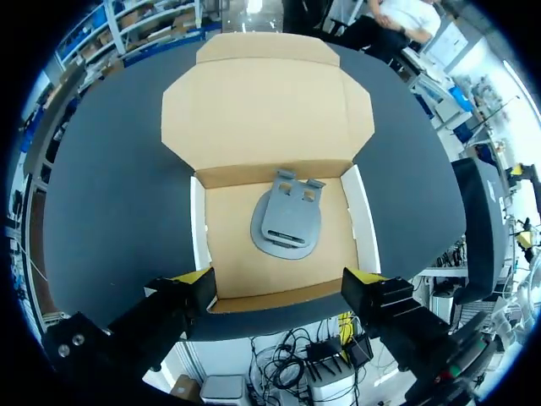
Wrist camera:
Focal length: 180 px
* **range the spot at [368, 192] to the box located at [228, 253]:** 0.220 m
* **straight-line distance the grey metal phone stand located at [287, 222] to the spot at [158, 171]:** 0.198 m
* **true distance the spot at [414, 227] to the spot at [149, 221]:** 0.426 m
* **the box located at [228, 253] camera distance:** 0.203 m
